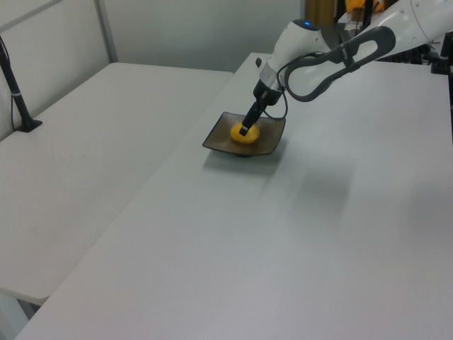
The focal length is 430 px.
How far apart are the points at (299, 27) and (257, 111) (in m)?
0.243
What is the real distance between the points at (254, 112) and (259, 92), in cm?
5.6
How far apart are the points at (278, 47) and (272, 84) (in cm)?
9.8
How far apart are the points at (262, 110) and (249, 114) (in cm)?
5.4
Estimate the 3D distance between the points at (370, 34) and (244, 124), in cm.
41.3
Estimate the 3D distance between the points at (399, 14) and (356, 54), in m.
0.114
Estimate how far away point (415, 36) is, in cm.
90.2
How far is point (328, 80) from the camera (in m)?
0.976
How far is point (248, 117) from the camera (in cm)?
118.0
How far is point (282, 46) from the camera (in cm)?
107.2
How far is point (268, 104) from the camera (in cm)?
118.1
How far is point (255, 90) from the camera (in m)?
1.184
